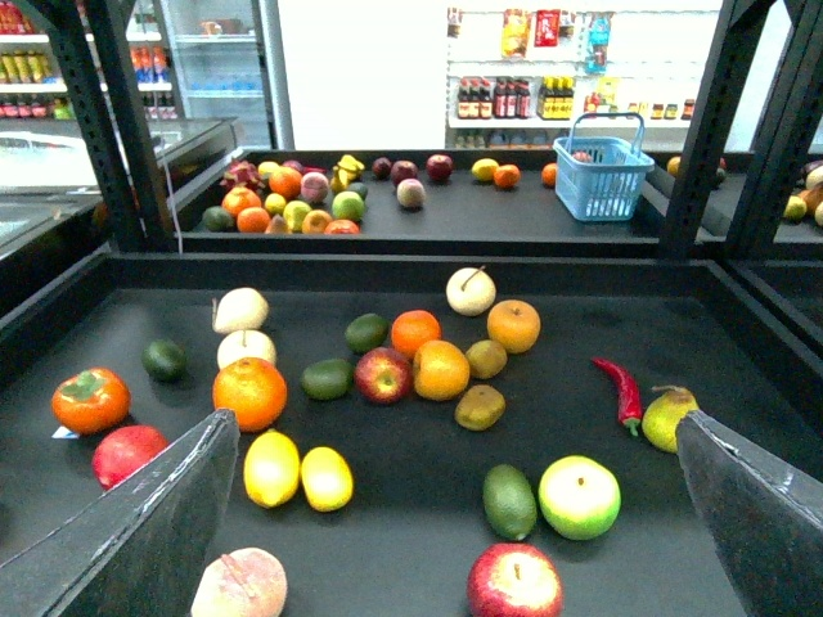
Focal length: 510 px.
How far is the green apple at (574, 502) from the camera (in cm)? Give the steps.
True size ≈ 9.0 cm
Opposite edges: (551, 526), (607, 470)
Size in pixels = √((607 − 551)² + (526 − 470)²) = 79 px
Distance = focal length × true size / size in pixels = 510 × 9.0 / 79 = 58.1 cm
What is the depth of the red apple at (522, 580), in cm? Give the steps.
True size ≈ 8.4 cm
Opposite edges: (468, 580), (560, 580)
Size in pixels = 560 − 468 = 92 px
Distance = focal length × true size / size in pixels = 510 × 8.4 / 92 = 46.6 cm
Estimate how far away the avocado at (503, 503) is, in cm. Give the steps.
True size ≈ 5.9 cm
Opposite edges: (482, 505), (535, 500)
Size in pixels = √((535 − 482)² + (505 − 500)²) = 53 px
Distance = focal length × true size / size in pixels = 510 × 5.9 / 53 = 56.8 cm
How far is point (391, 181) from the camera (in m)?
1.797
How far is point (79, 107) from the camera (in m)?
0.882
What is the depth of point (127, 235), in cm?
102.8
